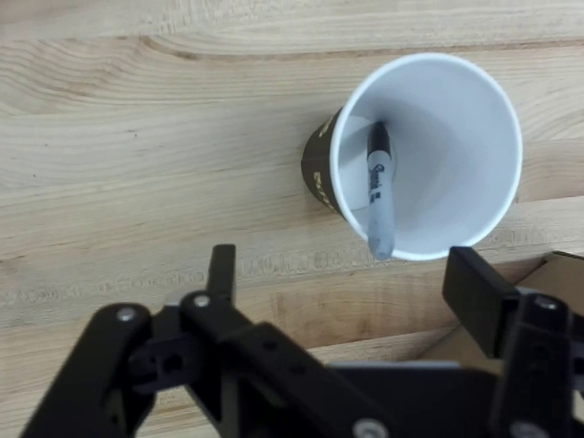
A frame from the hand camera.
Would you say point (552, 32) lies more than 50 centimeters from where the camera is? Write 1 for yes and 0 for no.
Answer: 0
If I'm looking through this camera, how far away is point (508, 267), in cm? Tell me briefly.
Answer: The distance between the lens and point (508, 267) is 33.5 centimeters.
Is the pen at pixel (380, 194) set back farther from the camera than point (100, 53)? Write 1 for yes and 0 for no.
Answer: 0
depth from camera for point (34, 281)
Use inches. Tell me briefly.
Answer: Point (34, 281) sits 10.3 inches from the camera.
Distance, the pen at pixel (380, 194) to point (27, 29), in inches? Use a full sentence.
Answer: A straight line from the pen at pixel (380, 194) to point (27, 29) would be 8.7 inches long.
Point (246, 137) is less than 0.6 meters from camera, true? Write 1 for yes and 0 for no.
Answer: 1
